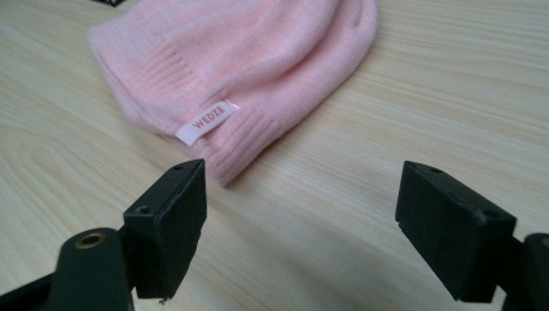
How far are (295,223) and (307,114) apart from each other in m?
0.07

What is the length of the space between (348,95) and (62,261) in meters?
0.16

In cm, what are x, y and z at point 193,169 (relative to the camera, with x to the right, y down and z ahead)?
(-2.5, 0.4, 8.9)

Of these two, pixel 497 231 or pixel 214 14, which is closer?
pixel 497 231

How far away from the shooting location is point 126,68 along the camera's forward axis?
0.605 ft

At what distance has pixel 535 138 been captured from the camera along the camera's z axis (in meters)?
0.14

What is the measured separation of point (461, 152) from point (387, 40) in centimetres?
9.7

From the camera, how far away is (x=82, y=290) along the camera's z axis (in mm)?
48

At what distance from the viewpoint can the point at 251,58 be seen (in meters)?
0.17

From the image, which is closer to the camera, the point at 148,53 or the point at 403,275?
the point at 403,275

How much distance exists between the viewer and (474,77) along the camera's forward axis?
167mm

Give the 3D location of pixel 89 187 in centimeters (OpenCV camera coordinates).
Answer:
(-11.0, 1.9, 16.7)

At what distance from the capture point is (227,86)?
15.9cm

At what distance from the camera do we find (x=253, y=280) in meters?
0.12

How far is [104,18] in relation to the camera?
0.28 metres

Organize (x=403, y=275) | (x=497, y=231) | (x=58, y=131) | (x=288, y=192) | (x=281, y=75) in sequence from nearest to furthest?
(x=497, y=231) < (x=403, y=275) < (x=288, y=192) < (x=281, y=75) < (x=58, y=131)

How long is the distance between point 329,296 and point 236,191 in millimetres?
68

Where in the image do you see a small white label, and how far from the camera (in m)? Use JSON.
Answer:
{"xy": [207, 121], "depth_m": 0.149}
